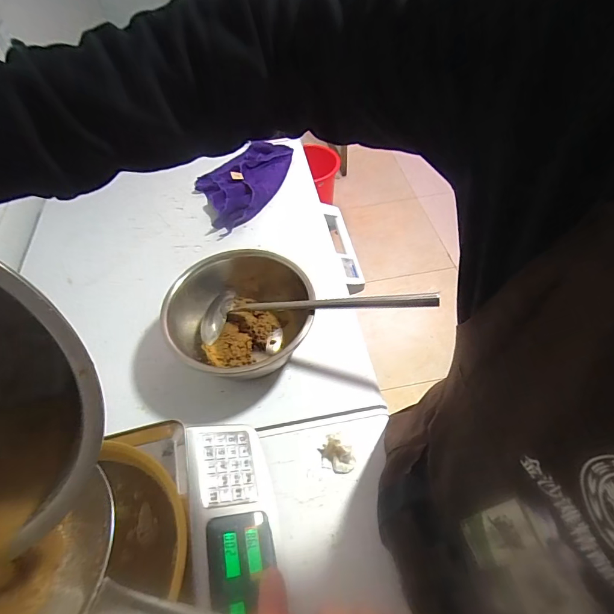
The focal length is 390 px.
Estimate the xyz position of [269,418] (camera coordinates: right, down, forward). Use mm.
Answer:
(-71, 210, 738)

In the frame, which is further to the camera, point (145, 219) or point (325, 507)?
point (145, 219)

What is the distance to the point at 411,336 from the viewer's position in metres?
1.813

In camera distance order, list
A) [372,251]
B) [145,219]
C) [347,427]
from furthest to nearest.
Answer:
[372,251], [145,219], [347,427]

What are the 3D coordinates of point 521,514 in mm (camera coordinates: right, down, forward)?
(151, 147, 277)

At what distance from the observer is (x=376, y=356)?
176.8 cm

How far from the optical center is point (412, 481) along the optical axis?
429 millimetres

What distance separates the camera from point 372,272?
6.750ft

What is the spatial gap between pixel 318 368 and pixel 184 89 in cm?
59.4

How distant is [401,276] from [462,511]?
177.7 centimetres

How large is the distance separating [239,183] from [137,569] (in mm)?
954

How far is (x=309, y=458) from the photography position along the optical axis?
0.695 metres

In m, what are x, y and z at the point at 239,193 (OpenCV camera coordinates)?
(-0.189, -0.316, 1.093)

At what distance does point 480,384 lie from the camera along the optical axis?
12.00 inches

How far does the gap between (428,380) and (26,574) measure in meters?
1.568

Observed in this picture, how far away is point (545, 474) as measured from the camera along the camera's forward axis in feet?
0.824

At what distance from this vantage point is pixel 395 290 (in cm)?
205.3

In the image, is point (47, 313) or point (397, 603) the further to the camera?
point (397, 603)

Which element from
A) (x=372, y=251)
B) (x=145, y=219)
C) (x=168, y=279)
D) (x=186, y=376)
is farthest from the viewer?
(x=372, y=251)

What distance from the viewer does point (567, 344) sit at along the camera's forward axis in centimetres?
22.8

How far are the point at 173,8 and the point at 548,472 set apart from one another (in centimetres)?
40.0

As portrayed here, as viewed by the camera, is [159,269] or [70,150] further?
[159,269]

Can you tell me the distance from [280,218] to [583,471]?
39.07 inches
